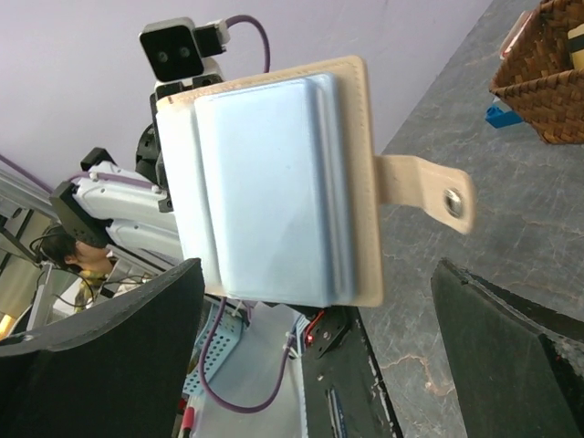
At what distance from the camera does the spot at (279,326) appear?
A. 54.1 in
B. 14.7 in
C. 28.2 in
C. 28.2 in
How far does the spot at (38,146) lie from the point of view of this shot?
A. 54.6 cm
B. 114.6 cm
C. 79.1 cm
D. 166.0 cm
C. 79.1 cm
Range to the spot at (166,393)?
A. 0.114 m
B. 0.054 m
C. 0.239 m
A. 0.114 m
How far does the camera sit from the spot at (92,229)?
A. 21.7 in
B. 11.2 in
A. 21.7 in
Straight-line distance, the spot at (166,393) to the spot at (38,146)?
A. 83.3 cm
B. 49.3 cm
A. 83.3 cm
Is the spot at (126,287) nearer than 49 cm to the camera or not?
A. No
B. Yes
A. No
